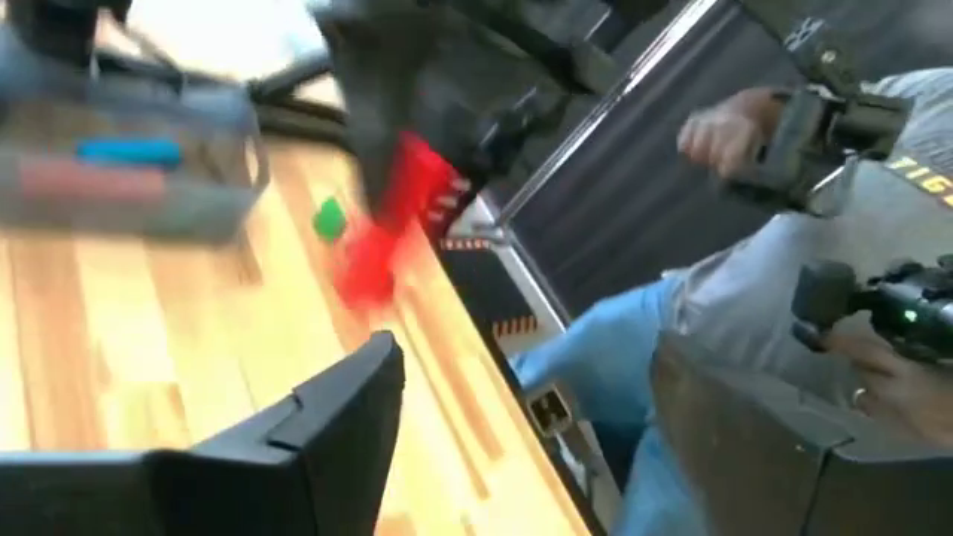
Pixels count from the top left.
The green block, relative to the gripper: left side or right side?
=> left
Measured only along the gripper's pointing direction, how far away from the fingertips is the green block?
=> 404 millimeters
